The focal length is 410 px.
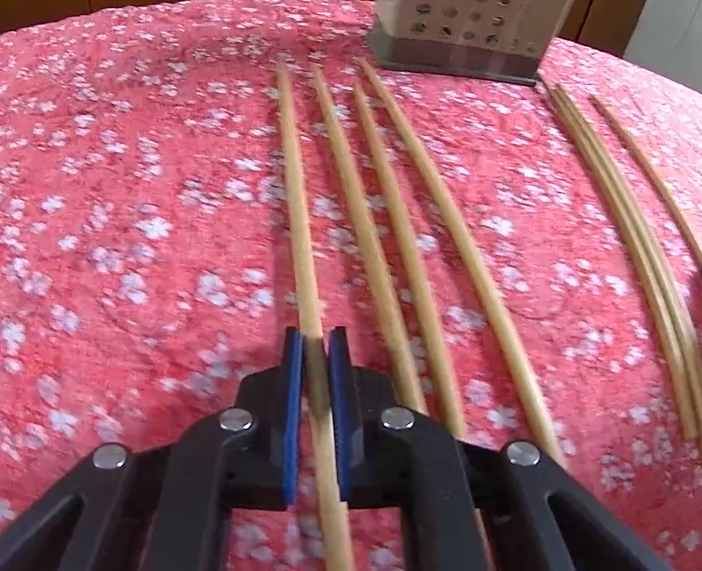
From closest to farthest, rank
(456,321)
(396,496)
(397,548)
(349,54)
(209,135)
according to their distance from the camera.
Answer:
(396,496)
(397,548)
(456,321)
(209,135)
(349,54)

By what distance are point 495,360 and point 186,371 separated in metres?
0.106

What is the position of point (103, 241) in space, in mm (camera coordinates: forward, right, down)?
(140, -98, -16)

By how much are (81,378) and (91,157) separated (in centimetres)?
11.3

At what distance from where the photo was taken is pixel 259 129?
18.8 cm

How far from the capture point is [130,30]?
0.235 meters

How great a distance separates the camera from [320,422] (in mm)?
117

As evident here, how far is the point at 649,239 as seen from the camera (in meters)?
0.184

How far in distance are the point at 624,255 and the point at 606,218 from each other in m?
0.025

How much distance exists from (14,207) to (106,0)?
1.297 metres

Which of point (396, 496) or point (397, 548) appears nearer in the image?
point (396, 496)

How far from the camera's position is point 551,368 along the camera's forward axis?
14.1cm

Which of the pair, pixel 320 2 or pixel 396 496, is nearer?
pixel 396 496

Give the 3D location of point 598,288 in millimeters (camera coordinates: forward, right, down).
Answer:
(166, 116, 4)

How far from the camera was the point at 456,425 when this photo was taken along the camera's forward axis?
0.396 feet

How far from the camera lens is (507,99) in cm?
24.2

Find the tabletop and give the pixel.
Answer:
(50, 207)

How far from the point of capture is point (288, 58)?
22.9 centimetres
